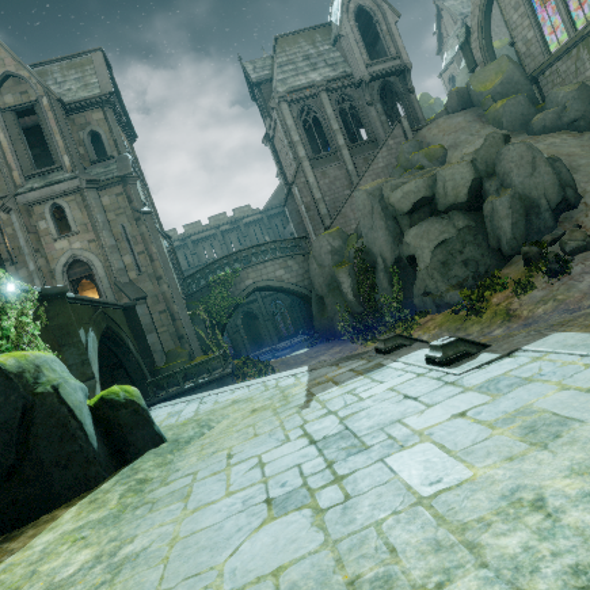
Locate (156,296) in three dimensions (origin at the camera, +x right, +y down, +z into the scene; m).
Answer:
(-8.00, 0.05, 25.44)

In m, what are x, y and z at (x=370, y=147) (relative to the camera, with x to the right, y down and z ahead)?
(6.13, -11.91, 34.54)

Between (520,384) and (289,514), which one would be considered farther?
(520,384)

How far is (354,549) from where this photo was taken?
3.34 m

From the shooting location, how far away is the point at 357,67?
1323 inches

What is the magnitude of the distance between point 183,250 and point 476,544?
4995 cm

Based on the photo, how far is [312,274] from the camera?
93.9 feet

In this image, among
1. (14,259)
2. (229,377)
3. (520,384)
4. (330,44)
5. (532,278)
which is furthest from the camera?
(330,44)

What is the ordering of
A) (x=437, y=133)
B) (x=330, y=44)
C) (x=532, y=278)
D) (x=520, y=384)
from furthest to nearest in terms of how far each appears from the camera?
(x=330, y=44) → (x=437, y=133) → (x=532, y=278) → (x=520, y=384)

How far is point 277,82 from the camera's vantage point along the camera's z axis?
1342 inches

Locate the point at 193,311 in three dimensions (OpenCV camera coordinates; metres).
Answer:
(-6.10, 0.95, 26.33)

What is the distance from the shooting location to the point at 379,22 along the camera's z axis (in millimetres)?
34127

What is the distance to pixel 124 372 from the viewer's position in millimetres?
21489

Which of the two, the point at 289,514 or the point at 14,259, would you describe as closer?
the point at 289,514

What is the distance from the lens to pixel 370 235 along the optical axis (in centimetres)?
2497

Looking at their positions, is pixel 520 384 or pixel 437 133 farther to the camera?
pixel 437 133

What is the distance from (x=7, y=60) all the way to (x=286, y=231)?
1235 inches

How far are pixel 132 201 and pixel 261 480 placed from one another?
23.1m

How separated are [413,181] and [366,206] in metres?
4.06

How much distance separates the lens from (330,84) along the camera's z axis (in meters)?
34.0

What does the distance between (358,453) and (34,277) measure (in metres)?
24.2

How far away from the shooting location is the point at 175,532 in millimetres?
4931

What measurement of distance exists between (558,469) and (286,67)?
122 ft
